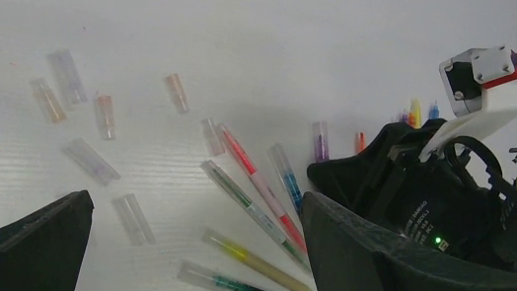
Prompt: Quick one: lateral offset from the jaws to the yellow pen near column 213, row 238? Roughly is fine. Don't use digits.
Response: Right: eight millimetres

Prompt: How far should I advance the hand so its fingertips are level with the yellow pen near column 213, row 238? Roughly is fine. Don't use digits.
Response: Seventy-one millimetres

